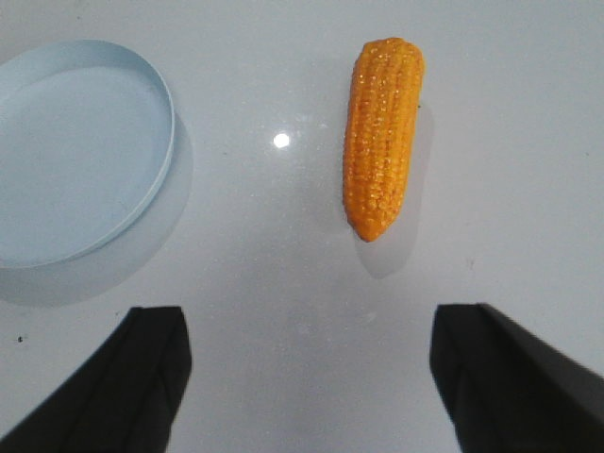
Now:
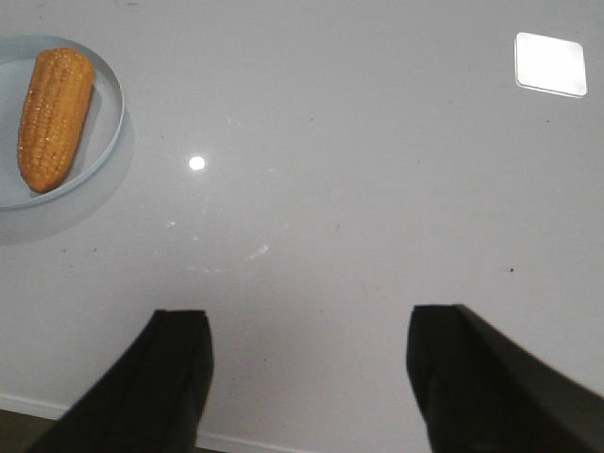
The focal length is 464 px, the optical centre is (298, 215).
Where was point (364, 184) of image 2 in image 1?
[504, 189]
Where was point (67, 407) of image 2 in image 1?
out of view
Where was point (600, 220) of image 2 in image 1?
out of view
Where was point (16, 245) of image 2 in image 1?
[66, 308]
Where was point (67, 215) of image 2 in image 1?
[121, 265]
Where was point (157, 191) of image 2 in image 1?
[223, 223]
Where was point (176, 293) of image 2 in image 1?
[258, 365]
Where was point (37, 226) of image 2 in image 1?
[88, 282]
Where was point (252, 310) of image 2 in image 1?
[360, 386]
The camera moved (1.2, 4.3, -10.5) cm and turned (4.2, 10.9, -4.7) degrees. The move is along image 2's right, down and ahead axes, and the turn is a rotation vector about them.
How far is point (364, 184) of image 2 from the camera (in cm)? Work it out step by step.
Match in image 1: (504, 189)
Lens distortion: small
Corrected for the turn = (504, 189) rotated by (-4.2, -10.9, 4.7) degrees = (405, 236)
Shift in y = 236 - 184 = 52 px
Pixels from centre = 236 - 215 = 21 px
Depth = (focal length * move down - pixels from centre * move ahead) / shift = (464 * 4.3 - 21 * (-10.5)) / 52 = (1995.2 - (-220.5)) / 52 = 2215.7 / 52 = 42.6 cm
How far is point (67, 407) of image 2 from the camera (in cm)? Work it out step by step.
Match in image 1: out of view, so can't triangulate
Estimated depth ≈ 32.5 cm
